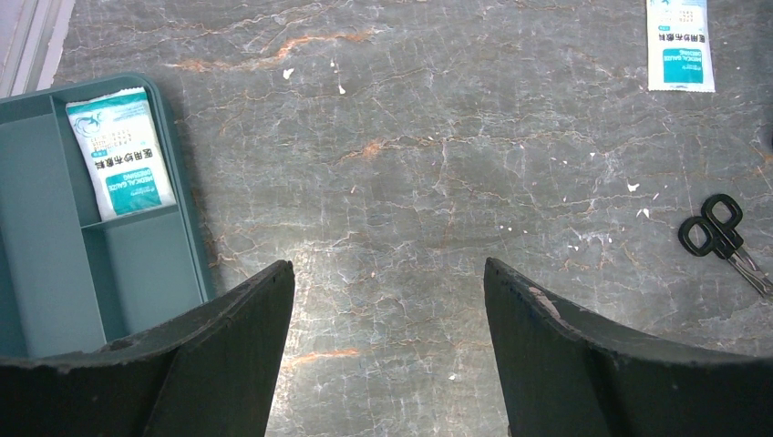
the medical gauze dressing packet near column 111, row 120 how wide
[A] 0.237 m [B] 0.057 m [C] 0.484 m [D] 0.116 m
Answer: [B] 0.057 m
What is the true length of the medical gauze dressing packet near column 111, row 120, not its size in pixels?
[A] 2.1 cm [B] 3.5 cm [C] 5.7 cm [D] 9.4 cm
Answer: [D] 9.4 cm
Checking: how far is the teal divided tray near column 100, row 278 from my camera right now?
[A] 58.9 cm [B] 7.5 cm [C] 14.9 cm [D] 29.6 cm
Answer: [D] 29.6 cm
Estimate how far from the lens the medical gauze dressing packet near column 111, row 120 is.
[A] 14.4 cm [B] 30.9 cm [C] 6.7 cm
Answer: [B] 30.9 cm
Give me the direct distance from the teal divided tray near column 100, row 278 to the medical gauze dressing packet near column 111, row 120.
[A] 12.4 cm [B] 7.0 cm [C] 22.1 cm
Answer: [A] 12.4 cm
